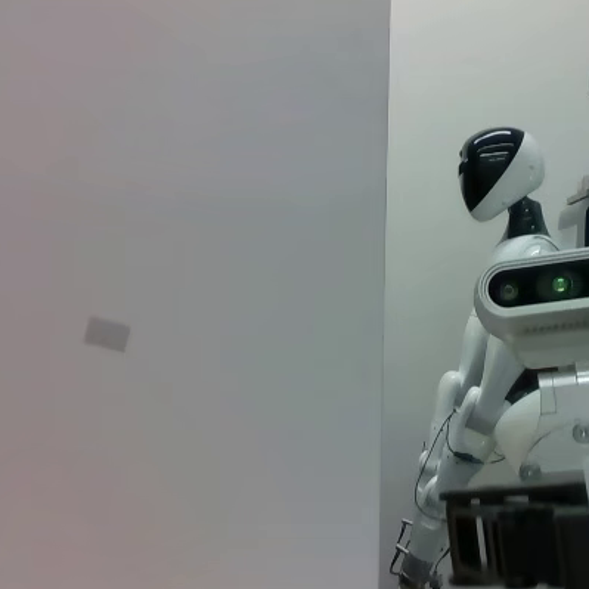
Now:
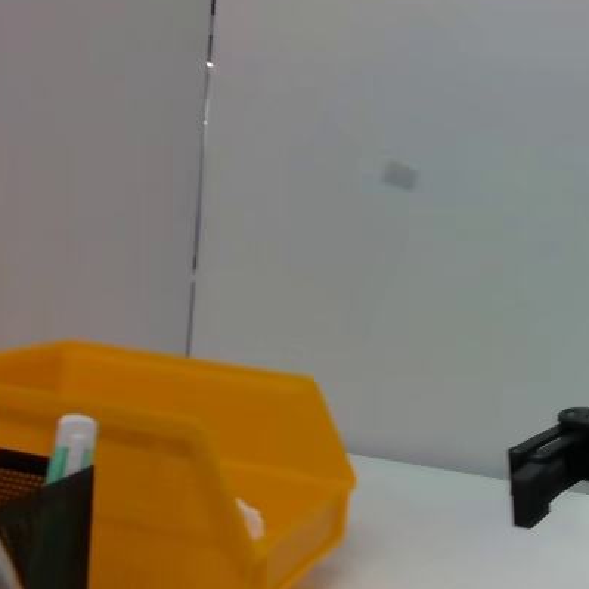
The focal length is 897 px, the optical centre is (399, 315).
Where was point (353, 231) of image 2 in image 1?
[53, 409]
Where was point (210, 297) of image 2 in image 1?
out of view
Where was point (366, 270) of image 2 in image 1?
[75, 458]
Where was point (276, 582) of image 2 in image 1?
out of view
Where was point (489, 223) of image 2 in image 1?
[228, 385]
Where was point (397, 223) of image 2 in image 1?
[112, 395]
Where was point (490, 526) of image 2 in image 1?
out of view
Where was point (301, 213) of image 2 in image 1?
out of view
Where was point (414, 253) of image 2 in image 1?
[136, 429]
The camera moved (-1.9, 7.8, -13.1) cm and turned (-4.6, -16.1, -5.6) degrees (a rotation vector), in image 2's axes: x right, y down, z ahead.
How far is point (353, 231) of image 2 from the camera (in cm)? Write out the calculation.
In image 1: (53, 409)
Lens distortion: small
With the camera's turn undone = (53, 409) rotated by (4.6, 16.1, 5.6) degrees = (318, 313)
Disparity in y = 313 - 231 = 82 px
Pixels from centre = 313 - 315 = -2 px
Depth = (focal length * move down - pixels from centre * move ahead) / disparity = (897 * 7.8 - (-2) * (-13.1)) / 82 = (6996.6 - 26.2) / 82 = 6970.4 / 82 = 85.0 cm
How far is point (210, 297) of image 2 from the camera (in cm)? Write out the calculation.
In image 1: out of view, so can't triangulate
Estimated depth ~ 89.1 cm
